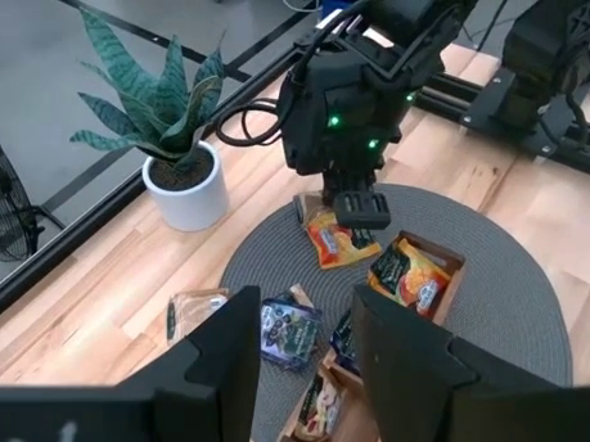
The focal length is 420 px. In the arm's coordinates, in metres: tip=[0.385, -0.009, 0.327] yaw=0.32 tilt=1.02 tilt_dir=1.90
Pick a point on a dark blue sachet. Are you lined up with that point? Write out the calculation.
Dark blue sachet: pixel (289, 330)
Going straight down, the gripper lands: below the picture
Offset right in the picture: about 0.001 m
Offset up in the picture: about 0.138 m
Picture right, in the arm's axes = (cos(yaw), sin(yaw)) = (cos(0.32), sin(0.32)) = (0.949, 0.315)
Picture up, in the arm's axes = (-sin(yaw), cos(yaw)) = (-0.315, 0.949)
Move = offset right * picture right + offset up * picture up = 0.001 * (0.949, 0.315) + 0.138 * (-0.315, 0.949) = (-0.043, 0.131) m
Target = tip + move = (0.385, -0.009) + (-0.043, 0.131) = (0.342, 0.122) m
Length of the move = sqrt((-0.043)^2 + 0.131^2) = 0.138 m
Lined up (within 0.02 m)? 0.138 >= 0.02, so no
